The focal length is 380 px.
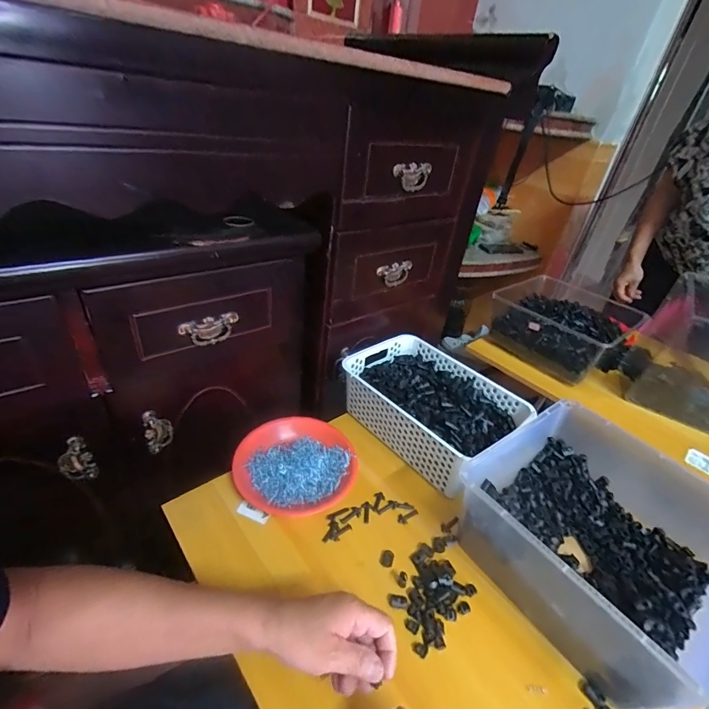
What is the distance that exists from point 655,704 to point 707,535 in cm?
26.4

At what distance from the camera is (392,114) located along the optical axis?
58.0 centimetres

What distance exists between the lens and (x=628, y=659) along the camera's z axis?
385 mm

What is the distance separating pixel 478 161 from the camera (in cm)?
73.5

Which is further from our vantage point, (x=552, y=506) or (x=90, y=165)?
(x=552, y=506)

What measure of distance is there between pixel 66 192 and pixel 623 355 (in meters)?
1.203

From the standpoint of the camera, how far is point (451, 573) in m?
0.514

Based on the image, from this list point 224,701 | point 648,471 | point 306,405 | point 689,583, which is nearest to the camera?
point 224,701

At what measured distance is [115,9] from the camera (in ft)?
1.072

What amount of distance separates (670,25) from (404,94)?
134.9 cm

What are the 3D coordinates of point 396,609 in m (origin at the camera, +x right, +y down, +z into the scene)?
(0.052, 0.317, 0.474)

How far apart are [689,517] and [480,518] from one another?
31.3cm

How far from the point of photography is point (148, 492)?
2.151ft

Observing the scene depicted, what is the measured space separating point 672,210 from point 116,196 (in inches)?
55.33

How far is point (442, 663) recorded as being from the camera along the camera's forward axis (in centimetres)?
43.5

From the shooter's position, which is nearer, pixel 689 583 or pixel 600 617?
pixel 600 617

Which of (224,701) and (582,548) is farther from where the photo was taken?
(582,548)

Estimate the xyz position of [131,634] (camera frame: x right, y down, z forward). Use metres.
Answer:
(-0.207, 0.259, 0.354)

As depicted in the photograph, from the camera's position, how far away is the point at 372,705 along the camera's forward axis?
1.303 ft

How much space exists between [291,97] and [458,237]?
0.472 metres

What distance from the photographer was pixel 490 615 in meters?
0.478

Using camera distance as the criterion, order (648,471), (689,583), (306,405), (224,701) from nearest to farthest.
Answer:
(224,701) → (689,583) → (648,471) → (306,405)

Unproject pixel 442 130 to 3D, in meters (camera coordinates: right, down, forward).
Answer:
(0.150, -0.381, 0.648)
